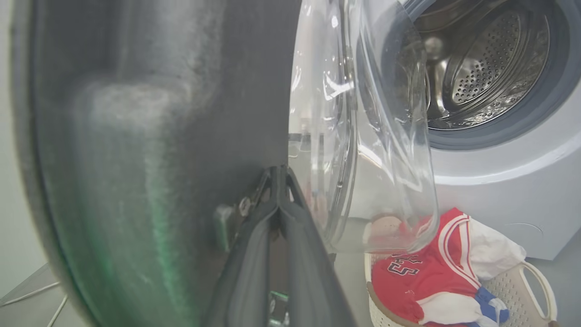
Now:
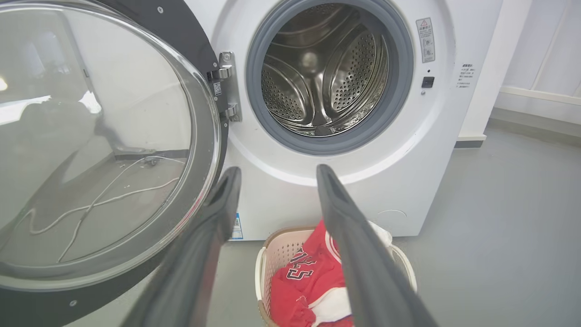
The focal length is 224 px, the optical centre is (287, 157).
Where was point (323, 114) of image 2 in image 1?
[440, 106]
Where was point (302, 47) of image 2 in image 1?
[426, 31]
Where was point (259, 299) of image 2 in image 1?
[368, 280]
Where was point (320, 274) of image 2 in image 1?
[427, 275]
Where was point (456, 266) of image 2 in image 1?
out of view
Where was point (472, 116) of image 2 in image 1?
out of view
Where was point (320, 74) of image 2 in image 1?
[443, 62]
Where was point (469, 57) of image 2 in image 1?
out of view
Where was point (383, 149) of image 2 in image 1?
[528, 150]
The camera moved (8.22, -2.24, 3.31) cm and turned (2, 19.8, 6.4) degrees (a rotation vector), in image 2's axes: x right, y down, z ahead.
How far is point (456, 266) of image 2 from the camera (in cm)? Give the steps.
In image 1: out of view, so can't triangulate
Depth ≈ 60.7 cm
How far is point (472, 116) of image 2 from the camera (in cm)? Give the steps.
In image 1: out of view, so can't triangulate
Depth ≈ 109.3 cm
